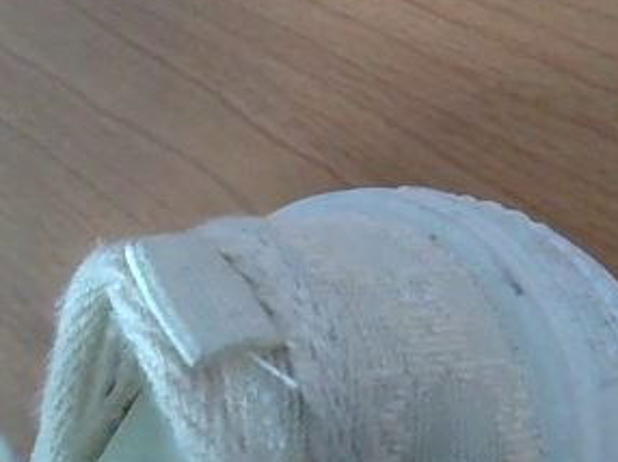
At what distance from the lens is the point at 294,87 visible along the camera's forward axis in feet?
0.611

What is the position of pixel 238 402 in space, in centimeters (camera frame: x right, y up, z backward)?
(-0.6, -1.6, -7.7)

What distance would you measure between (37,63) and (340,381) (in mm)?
185

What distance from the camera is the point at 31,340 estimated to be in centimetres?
21.9

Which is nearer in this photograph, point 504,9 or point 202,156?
point 504,9

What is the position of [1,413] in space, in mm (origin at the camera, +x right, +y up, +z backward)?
(-80, -47, -220)

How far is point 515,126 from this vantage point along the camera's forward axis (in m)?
0.157

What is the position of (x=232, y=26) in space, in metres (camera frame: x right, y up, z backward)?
(-0.018, 0.048, -0.199)

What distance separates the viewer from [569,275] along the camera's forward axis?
0.116 metres

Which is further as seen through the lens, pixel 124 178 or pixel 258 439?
pixel 124 178

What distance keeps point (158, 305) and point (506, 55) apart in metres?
0.104

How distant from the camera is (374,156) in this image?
172 millimetres

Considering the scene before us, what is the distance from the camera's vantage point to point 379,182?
0.171 metres

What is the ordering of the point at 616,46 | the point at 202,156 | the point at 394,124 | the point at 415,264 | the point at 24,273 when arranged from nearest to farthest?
the point at 415,264, the point at 616,46, the point at 394,124, the point at 202,156, the point at 24,273

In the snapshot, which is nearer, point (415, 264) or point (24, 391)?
point (415, 264)

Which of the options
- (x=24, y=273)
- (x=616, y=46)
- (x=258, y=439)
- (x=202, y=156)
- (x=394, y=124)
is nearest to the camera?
(x=258, y=439)

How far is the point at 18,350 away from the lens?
0.724ft

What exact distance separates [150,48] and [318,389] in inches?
5.99

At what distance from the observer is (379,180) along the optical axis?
17.1cm

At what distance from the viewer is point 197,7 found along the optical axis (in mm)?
207

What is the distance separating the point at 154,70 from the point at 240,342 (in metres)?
0.146

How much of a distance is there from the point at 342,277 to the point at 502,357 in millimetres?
22

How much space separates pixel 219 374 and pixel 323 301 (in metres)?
0.014
